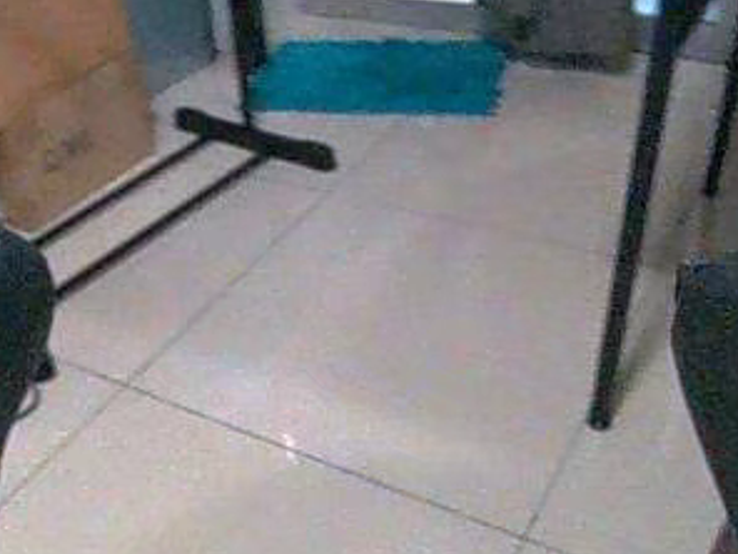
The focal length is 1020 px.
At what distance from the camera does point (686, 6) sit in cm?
92.5

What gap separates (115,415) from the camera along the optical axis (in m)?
1.242

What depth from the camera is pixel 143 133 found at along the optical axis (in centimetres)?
170.0

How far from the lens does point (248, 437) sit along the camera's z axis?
1207mm

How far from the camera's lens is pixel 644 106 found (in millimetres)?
956

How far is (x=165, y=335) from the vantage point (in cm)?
135.8

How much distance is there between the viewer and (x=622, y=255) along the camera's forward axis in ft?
3.383
